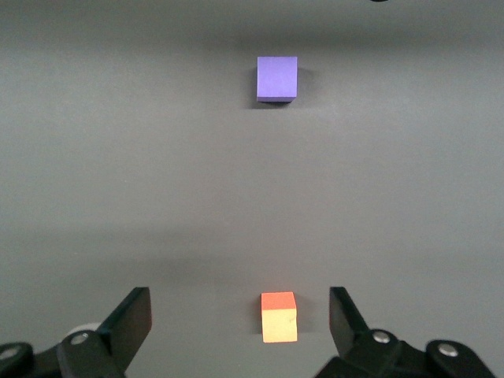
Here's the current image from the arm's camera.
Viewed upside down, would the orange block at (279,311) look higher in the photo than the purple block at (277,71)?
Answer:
yes
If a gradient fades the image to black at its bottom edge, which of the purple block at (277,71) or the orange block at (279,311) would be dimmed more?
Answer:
the orange block
